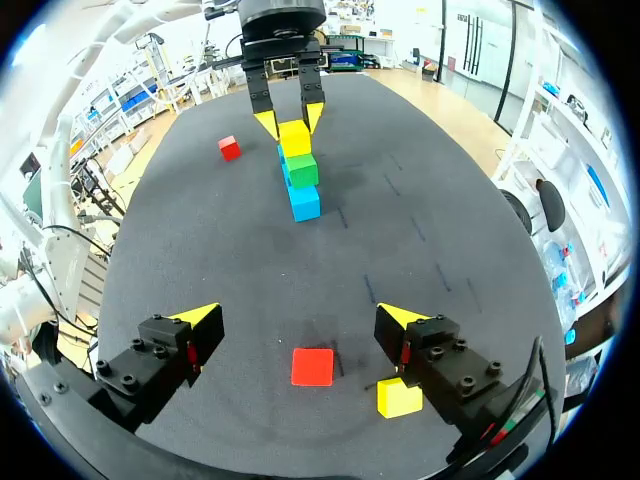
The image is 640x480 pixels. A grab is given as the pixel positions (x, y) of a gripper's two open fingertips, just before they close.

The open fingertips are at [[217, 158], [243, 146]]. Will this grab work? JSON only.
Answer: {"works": true}

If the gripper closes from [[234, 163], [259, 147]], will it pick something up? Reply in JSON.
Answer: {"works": false, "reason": "misses"}

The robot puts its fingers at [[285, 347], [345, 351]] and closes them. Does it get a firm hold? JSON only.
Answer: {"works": true}

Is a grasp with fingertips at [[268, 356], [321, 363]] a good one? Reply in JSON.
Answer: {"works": false, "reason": "finger_hits_object"}

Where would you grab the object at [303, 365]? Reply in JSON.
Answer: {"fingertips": [[284, 365], [344, 365]]}

